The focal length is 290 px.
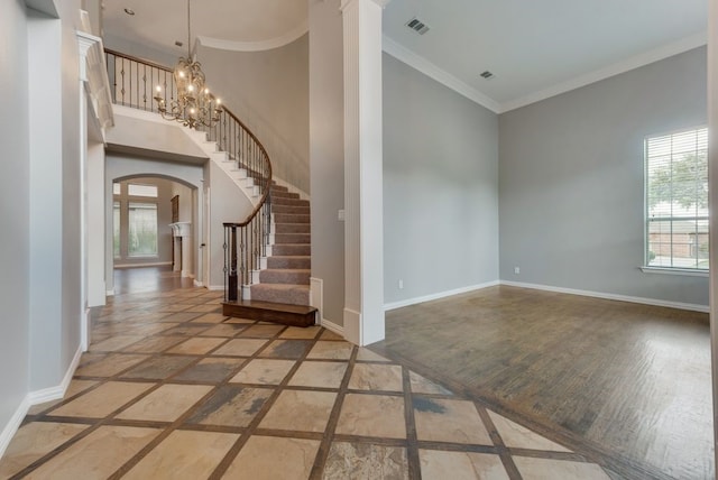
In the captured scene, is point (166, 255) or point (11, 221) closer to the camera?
point (11, 221)

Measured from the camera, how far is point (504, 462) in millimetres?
1326

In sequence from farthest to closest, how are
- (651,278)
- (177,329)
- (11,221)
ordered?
(651,278) → (177,329) → (11,221)

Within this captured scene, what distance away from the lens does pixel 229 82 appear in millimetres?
6551

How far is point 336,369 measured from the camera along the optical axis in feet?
7.38

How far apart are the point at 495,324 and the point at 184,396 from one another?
314cm

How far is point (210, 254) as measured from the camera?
5492mm

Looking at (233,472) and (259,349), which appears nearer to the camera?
(233,472)

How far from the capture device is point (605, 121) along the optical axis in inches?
186

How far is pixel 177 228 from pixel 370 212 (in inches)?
347

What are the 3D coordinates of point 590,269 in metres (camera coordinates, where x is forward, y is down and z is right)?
(4.87, 0.50, 3.90)

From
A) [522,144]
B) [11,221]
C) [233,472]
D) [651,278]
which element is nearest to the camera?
[233,472]

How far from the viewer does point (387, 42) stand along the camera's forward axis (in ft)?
13.7

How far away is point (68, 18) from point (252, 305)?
2.95 metres

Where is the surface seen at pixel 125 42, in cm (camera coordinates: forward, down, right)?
(620, -425, -502)

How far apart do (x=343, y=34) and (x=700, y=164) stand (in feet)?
16.6

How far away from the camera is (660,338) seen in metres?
2.97

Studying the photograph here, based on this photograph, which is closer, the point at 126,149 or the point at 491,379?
the point at 491,379

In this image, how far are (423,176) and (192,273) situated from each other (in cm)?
612

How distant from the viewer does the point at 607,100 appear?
4703mm

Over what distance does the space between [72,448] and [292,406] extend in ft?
3.44

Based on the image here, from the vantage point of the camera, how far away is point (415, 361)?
240 centimetres

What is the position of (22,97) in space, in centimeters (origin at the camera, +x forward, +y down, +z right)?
(170, -84, -198)
